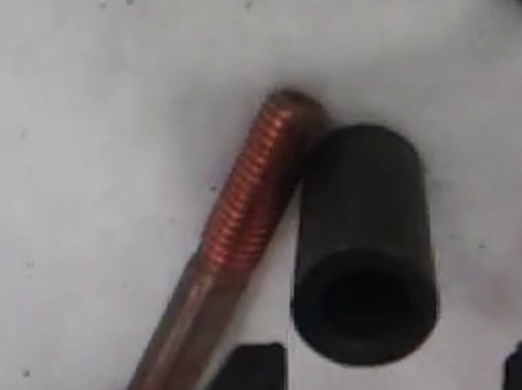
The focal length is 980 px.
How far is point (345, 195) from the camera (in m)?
0.12
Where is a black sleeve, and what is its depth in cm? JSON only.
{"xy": [365, 243], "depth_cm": 11.5}
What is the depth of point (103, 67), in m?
0.14
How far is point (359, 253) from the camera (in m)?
0.11
